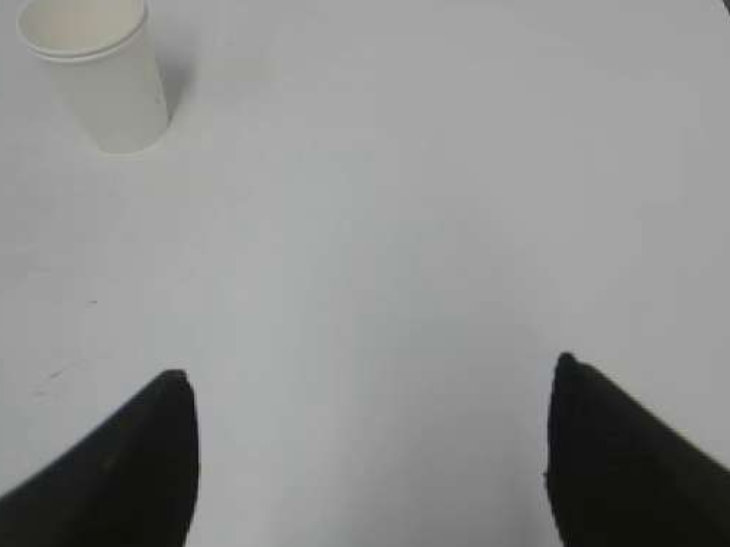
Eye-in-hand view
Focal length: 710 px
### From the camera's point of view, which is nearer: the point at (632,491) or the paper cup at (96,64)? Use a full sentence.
When the point at (632,491) and the paper cup at (96,64) are compared by distance to the camera, the closer is the point at (632,491).

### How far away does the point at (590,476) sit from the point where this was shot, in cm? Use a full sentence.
From the lens, the point at (590,476) is about 10.3 cm away.

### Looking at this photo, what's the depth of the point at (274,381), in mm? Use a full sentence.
In camera coordinates, the point at (274,381) has a depth of 370 mm.

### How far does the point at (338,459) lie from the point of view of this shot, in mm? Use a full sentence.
From the viewpoint of this photo, the point at (338,459) is 346 mm away.

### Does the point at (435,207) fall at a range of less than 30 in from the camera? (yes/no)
Yes.

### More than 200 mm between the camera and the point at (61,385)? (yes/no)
Yes.

